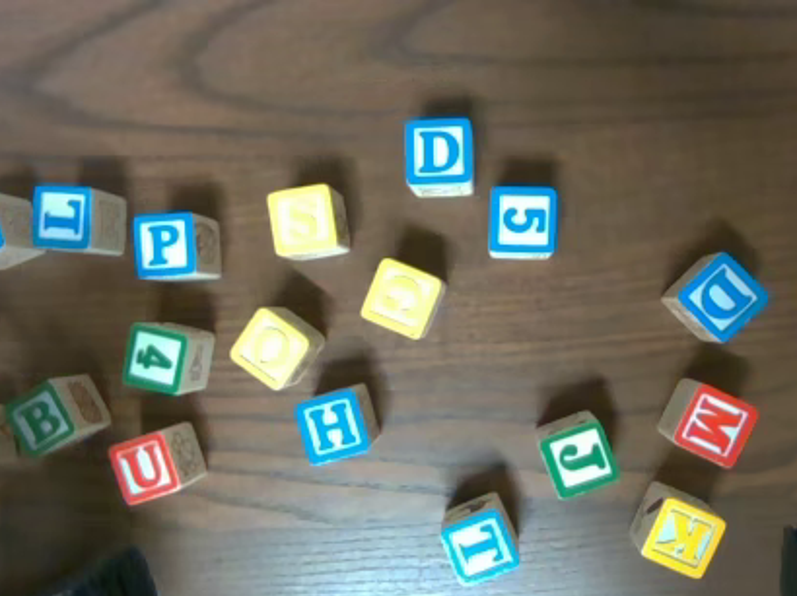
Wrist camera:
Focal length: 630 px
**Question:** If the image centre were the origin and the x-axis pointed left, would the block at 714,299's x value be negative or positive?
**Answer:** negative

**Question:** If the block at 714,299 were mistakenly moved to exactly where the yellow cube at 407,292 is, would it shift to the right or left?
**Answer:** left

